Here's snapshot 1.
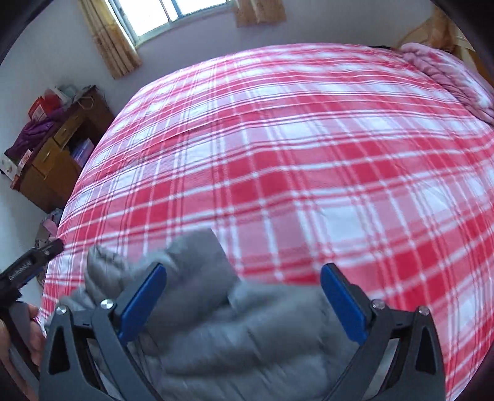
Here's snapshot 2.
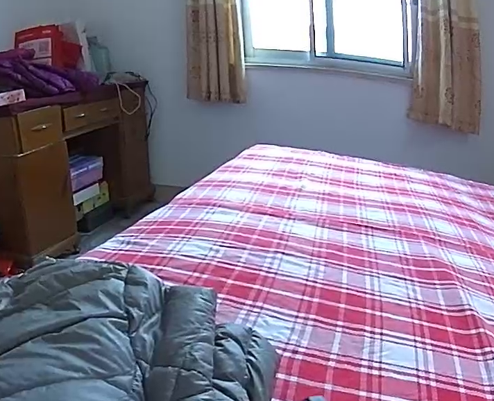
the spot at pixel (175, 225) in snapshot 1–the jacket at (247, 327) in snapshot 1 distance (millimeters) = 151
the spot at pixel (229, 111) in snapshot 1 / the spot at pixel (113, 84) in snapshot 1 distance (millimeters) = 1843
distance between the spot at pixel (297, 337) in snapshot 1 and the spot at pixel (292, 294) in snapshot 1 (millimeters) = 38
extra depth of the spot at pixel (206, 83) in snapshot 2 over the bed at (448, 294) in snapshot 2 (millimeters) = 1655
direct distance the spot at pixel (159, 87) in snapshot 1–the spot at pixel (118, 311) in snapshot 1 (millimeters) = 859
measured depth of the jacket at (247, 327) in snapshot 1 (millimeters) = 129
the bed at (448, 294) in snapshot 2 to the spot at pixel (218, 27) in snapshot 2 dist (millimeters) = 1927
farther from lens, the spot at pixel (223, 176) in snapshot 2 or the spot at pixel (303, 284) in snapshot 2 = spot at pixel (223, 176) in snapshot 2
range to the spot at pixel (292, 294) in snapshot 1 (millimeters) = 140
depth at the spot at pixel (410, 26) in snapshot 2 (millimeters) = 2022
